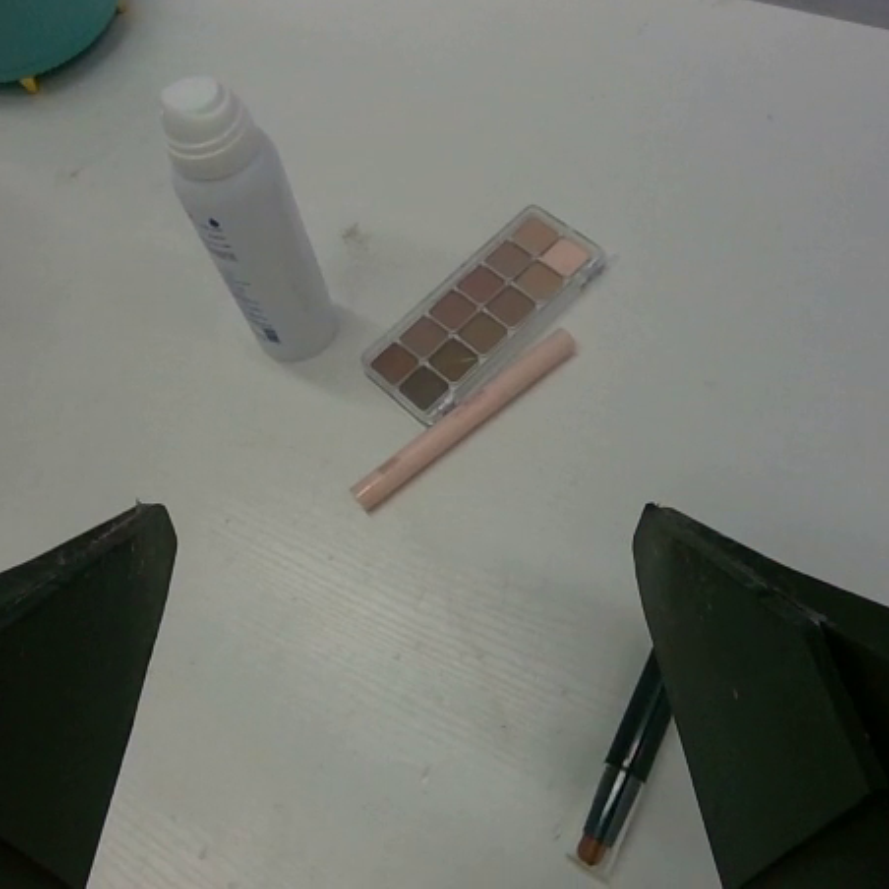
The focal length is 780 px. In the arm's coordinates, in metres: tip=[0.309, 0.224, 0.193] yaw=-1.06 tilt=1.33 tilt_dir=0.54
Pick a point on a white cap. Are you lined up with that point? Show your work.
White cap: pixel (215, 136)
Going straight down, the gripper lands at: (461, 677)
Error right in the picture ≈ -0.072 m
Error up in the picture ≈ 0.164 m
Picture right, in the arm's axes = (cos(yaw), sin(yaw)) = (cos(-1.06), sin(-1.06)) = (0.489, -0.872)
Picture up, in the arm's axes = (-sin(yaw), cos(yaw)) = (0.872, 0.489)
Move = error right * picture right + error up * picture up = -0.072 * (0.489, -0.872) + 0.164 * (0.872, 0.489) = (0.108, 0.143) m
Target = tip + move = (0.309, 0.224) + (0.108, 0.143) = (0.417, 0.367) m
Length of the move = sqrt(0.108^2 + 0.143^2) = 0.179 m
Lined up (within 0.02 m)? 0.179 >= 0.02, so no
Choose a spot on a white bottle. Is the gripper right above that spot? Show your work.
White bottle: pixel (233, 185)
Going straight down, the gripper lands at: (461, 677)
Error right in the picture ≈ -0.072 m
Error up in the picture ≈ 0.160 m
Picture right, in the arm's axes = (cos(yaw), sin(yaw)) = (cos(-1.06), sin(-1.06)) = (0.489, -0.872)
Picture up, in the arm's axes = (-sin(yaw), cos(yaw)) = (0.872, 0.489)
Move = error right * picture right + error up * picture up = -0.072 * (0.489, -0.872) + 0.160 * (0.872, 0.489) = (0.104, 0.141) m
Target = tip + move = (0.309, 0.224) + (0.104, 0.141) = (0.413, 0.365) m
Length of the move = sqrt(0.104^2 + 0.141^2) = 0.175 m
Lined up (within 0.02 m)? 0.175 >= 0.02, so no
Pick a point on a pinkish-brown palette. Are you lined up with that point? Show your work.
Pinkish-brown palette: pixel (476, 319)
Going straight down, the gripper lands at: (461, 677)
Error right in the picture ≈ 0.014 m
Error up in the picture ≈ 0.171 m
Picture right, in the arm's axes = (cos(yaw), sin(yaw)) = (cos(-1.06), sin(-1.06)) = (0.489, -0.872)
Picture up, in the arm's axes = (-sin(yaw), cos(yaw)) = (0.872, 0.489)
Move = error right * picture right + error up * picture up = 0.014 * (0.489, -0.872) + 0.171 * (0.872, 0.489) = (0.156, 0.071) m
Target = tip + move = (0.309, 0.224) + (0.156, 0.071) = (0.465, 0.295) m
Length of the move = sqrt(0.156^2 + 0.071^2) = 0.171 m
Lined up (within 0.02 m)? 0.171 >= 0.02, so no
